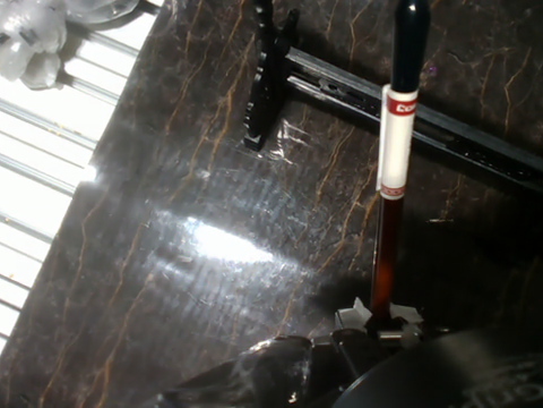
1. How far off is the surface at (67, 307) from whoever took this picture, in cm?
It's about 45.2 cm away.
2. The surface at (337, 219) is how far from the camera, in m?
Estimated at 0.447 m.
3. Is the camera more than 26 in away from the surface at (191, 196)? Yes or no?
No
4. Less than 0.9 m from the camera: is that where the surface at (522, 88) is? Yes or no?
Yes
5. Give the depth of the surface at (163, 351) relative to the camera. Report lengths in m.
Around 0.446 m.
